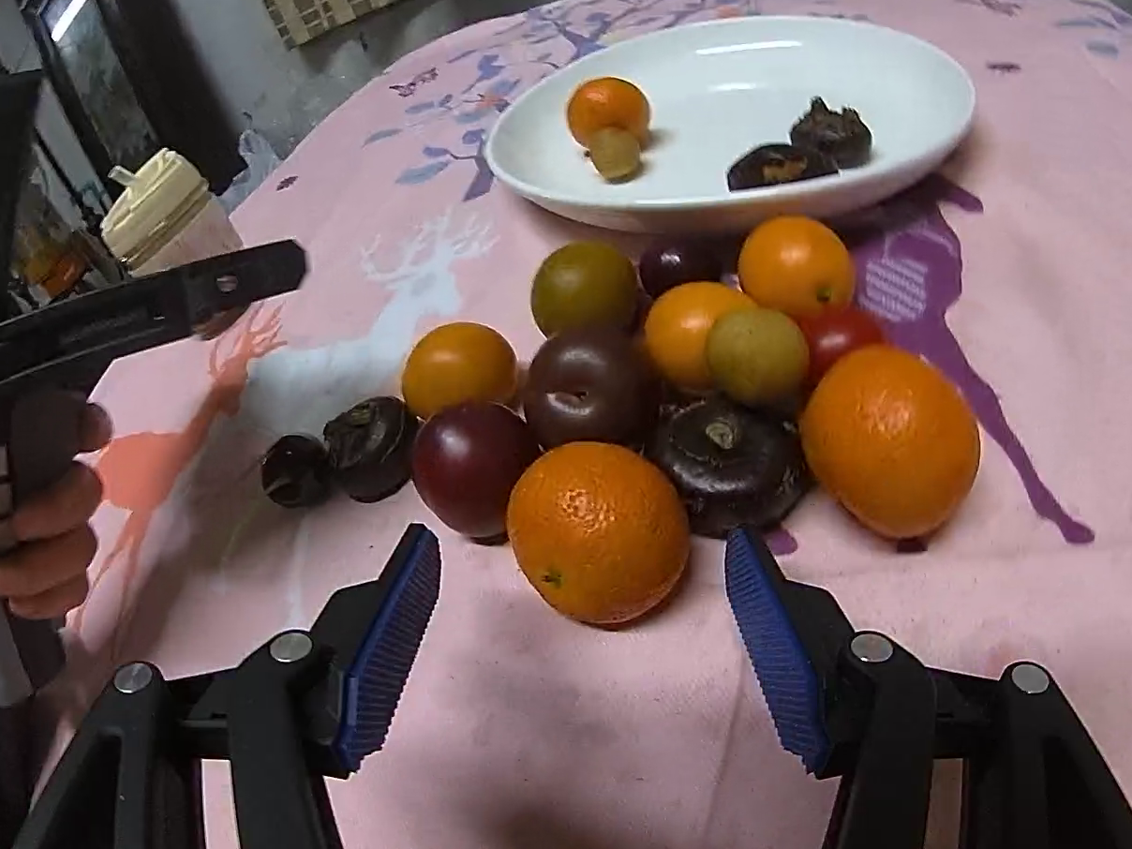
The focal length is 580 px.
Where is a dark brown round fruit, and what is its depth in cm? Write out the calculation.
Position in the image: (474, 450)
Endpoints: (444, 523), (495, 403)
Size in pixels = √((495 - 444)² + (523 - 403)²) = 130 px
Actual size ≈ 3.6 cm
Distance from the camera = focal length · actual size / size in pixels = 580 · 3.6 / 130 = 16.1 cm
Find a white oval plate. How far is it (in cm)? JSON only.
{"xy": [723, 85], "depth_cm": 31.7}
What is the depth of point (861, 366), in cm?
11.9
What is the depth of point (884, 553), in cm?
12.6
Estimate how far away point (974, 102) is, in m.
0.184
